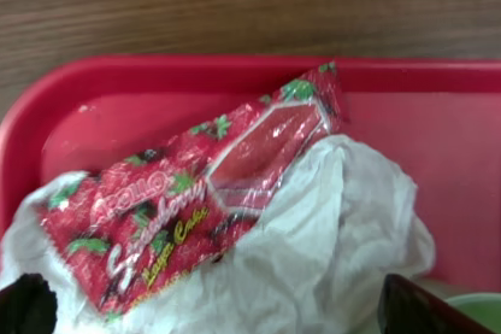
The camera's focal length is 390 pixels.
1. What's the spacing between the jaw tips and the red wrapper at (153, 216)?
7.0 cm
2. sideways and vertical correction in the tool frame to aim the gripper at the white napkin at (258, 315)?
1.7 cm to the right; 5.3 cm down
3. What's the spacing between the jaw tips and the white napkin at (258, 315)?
6.9 cm
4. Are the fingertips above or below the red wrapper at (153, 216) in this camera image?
below
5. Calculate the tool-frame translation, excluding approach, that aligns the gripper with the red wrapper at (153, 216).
2.5 cm to the left; 2.1 cm down
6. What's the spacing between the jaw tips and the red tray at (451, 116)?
15.7 cm
